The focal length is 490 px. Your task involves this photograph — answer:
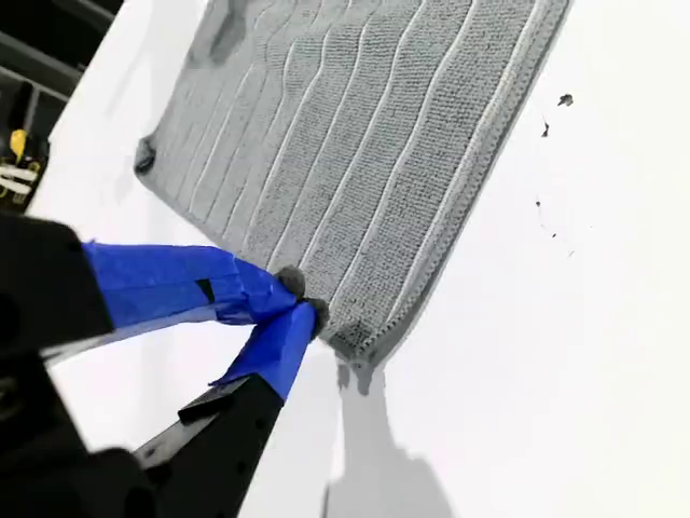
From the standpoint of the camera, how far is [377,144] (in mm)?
157

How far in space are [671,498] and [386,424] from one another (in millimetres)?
65

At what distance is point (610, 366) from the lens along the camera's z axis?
0.314 ft

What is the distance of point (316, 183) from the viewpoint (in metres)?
0.176

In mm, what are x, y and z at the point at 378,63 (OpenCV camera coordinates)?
(10, -67, 166)

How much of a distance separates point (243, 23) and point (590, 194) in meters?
0.220

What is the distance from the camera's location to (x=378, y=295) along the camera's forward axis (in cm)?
14.1

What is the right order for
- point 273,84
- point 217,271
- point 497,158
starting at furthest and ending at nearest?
point 273,84 > point 497,158 > point 217,271

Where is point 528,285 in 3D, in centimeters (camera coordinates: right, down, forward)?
(4.1, 0.6, 11.1)

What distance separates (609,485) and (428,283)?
0.060 meters

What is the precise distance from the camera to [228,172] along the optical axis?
233mm

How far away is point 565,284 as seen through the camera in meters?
0.106

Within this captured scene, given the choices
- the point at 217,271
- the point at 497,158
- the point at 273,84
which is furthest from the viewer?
the point at 273,84

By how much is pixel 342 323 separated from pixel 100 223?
285 mm

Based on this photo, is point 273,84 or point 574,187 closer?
point 574,187

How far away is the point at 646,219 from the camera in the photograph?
0.319 feet

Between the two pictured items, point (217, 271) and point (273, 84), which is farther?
point (273, 84)

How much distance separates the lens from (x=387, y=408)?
131 mm

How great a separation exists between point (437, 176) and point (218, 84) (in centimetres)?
17.7

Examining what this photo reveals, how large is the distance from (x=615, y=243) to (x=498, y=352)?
3.4 centimetres

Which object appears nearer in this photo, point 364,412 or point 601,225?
point 601,225

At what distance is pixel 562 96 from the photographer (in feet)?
0.382

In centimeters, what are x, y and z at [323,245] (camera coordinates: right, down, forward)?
(-0.9, -0.4, 16.4)
